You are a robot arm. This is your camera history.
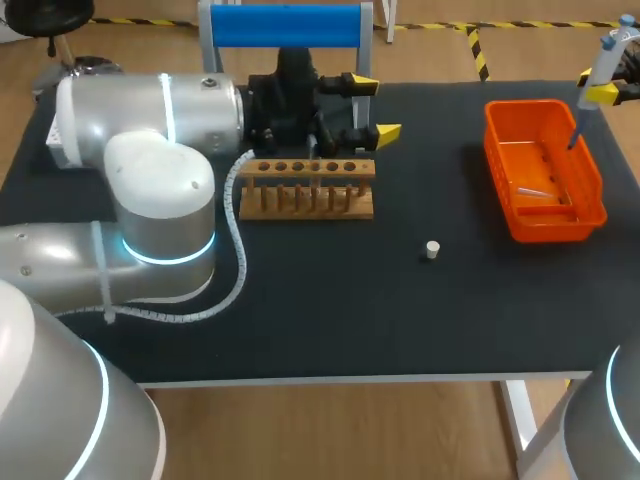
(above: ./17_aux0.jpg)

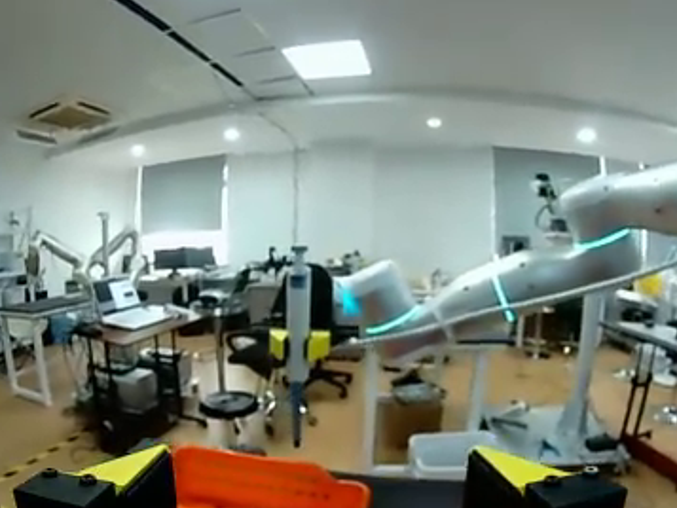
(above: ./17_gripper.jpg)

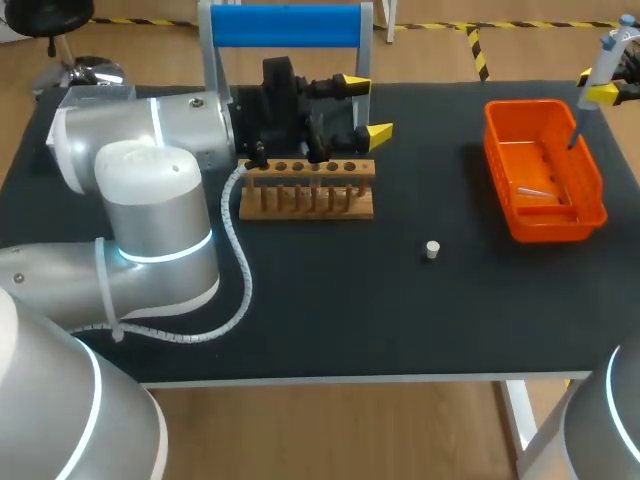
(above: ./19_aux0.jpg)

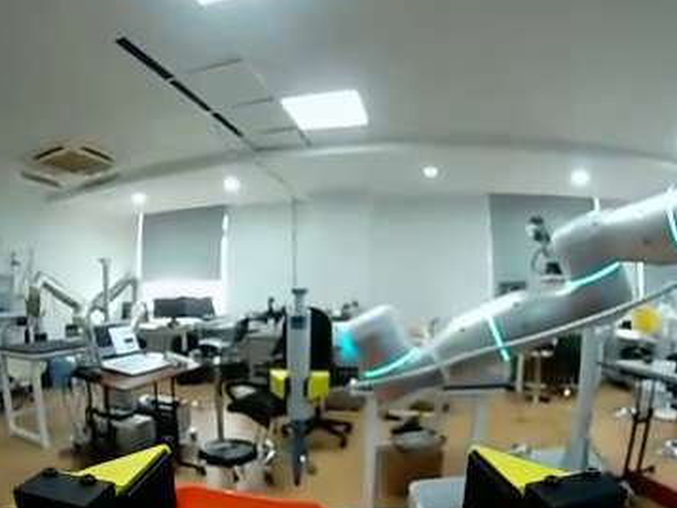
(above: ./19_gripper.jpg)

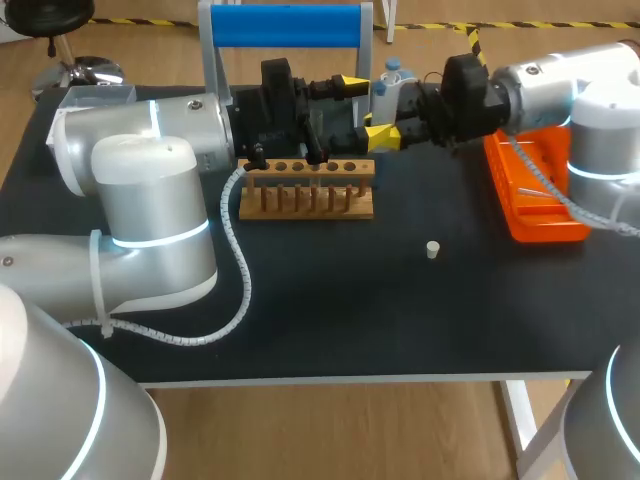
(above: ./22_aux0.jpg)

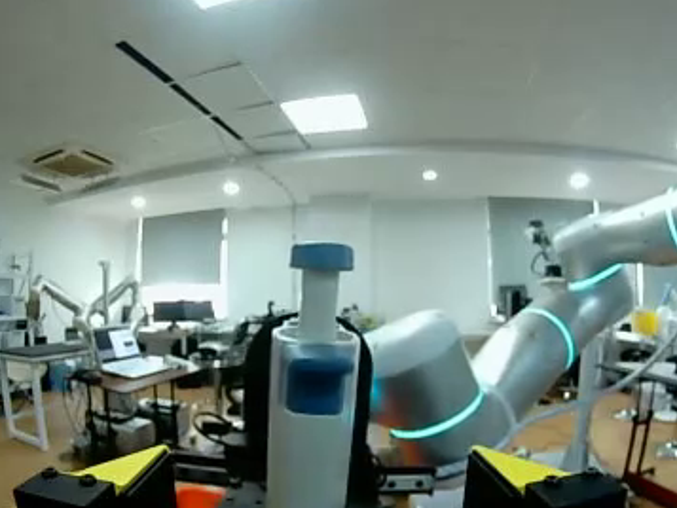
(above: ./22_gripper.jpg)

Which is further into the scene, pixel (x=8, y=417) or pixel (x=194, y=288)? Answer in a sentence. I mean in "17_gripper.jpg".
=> Pixel (x=194, y=288) is the farther one.
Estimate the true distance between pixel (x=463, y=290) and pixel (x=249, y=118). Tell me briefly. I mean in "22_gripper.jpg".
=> Approximately 3.46 m.
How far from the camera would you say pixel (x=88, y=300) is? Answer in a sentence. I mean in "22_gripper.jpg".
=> The camera is 5.00 m from pixel (x=88, y=300).
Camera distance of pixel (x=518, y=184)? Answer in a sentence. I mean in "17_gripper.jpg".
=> That's 5.00 m.
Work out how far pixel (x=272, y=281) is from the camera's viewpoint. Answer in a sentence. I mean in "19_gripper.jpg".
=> The camera is 5.46 m from pixel (x=272, y=281).
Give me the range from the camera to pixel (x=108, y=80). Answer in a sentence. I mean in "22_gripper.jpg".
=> It's 2.25 m away.
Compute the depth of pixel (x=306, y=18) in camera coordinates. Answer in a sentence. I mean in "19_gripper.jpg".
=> It's 1.95 m away.
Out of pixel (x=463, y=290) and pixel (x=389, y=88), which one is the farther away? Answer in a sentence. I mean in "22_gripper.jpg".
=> I think pixel (x=463, y=290).
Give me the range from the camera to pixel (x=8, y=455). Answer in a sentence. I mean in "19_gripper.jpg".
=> The camera is 1.87 m from pixel (x=8, y=455).
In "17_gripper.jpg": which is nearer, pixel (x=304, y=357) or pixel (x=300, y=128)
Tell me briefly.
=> Pixel (x=304, y=357).
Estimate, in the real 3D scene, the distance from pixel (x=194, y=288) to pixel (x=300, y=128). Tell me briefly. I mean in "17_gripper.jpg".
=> Around 2.53 m, point to point.
